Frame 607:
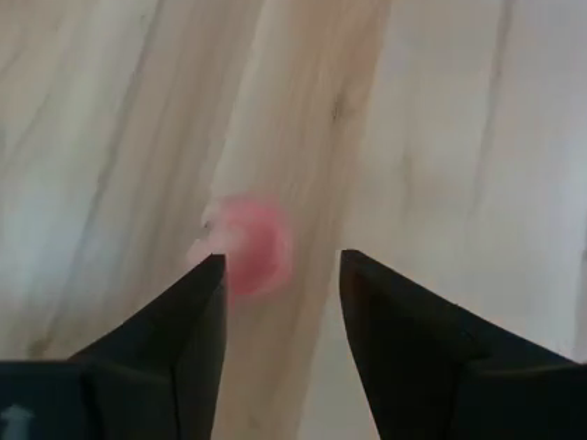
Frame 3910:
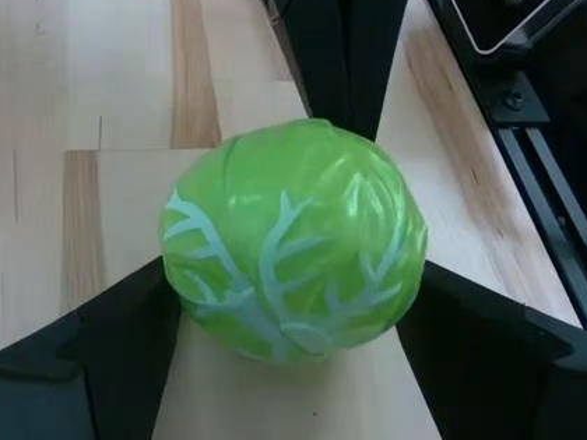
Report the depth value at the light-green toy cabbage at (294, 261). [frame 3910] 3 inches
